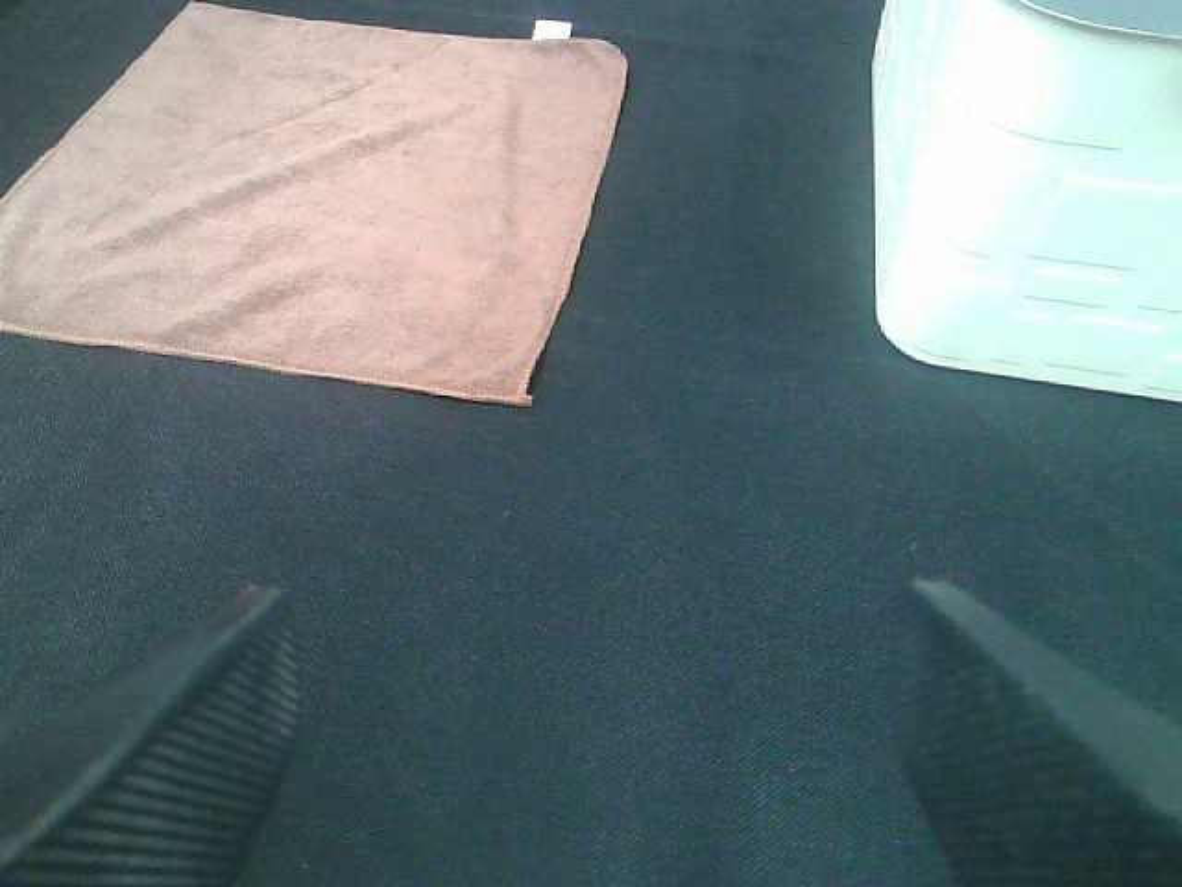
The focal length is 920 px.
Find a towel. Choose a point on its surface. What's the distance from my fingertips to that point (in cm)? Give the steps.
Where the fingertips would meet: pixel (592, 651), depth ≈ 12.0 cm
Towel: pixel (324, 194), depth ≈ 55.2 cm
Forward = object depth − fingertip depth = 55.2 − 12.0 = 43.2 cm
Right of the fingertips ≈ -15.9 cm
Down from the fingertips ≈ -16.0 cm
Total distance = √(forward² + right² + down²) = √(43.2² + (-15.9)² + (-16.0)²) = 48.7 cm
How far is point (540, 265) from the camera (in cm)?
52.2
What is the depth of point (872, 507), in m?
0.429
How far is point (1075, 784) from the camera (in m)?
0.082
